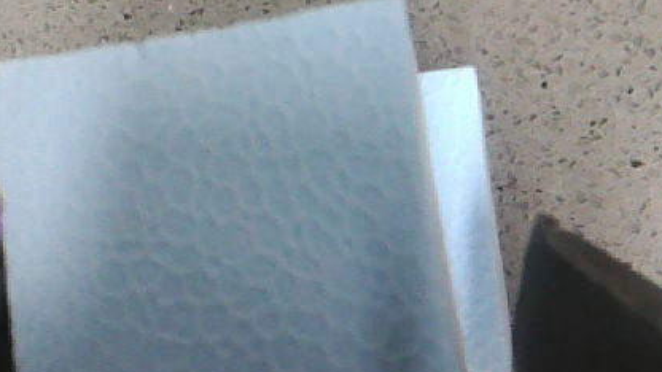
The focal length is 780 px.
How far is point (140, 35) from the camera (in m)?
0.242
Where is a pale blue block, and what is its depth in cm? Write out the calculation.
Location: (234, 321)
Opposite edges: (9, 290), (441, 237)
Span in pixels = sqrt((441 - 9)^2 + (290 - 237)^2) = 435 px
Real span: about 5.6 cm
Depth = focal length * real span / span in pixels = 780 * 5.6 / 435 = 10.0 cm
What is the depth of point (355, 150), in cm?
9.5
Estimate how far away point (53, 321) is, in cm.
10.1
